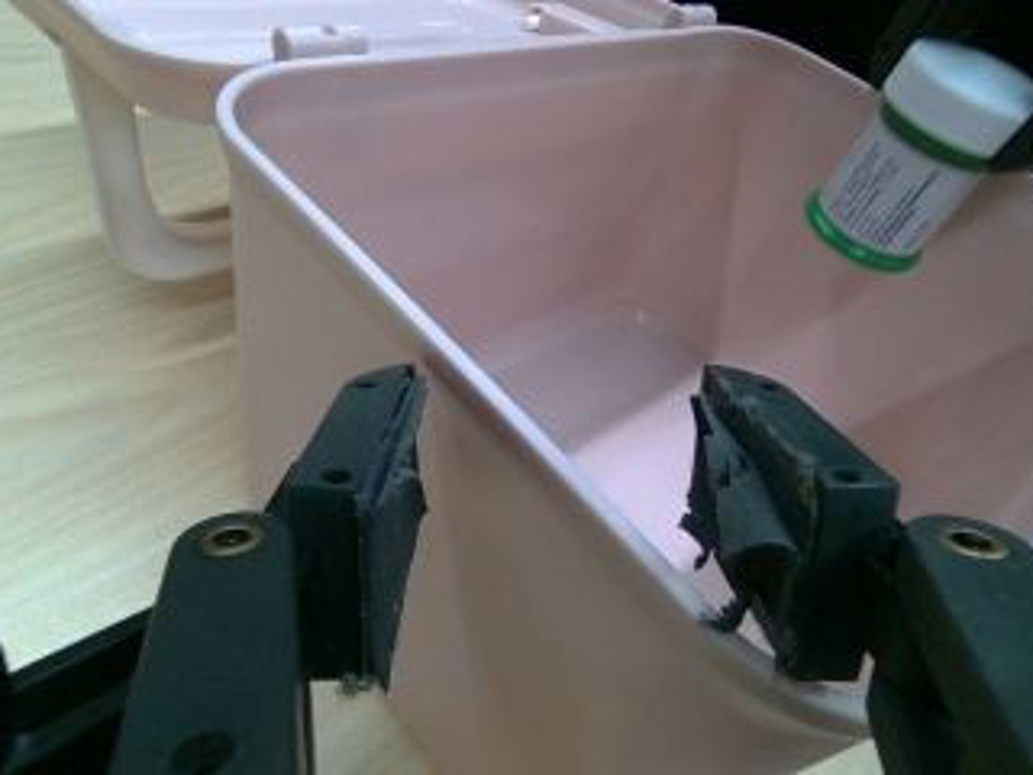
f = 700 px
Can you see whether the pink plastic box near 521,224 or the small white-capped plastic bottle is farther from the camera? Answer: The pink plastic box
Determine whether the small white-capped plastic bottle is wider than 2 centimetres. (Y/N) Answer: Y
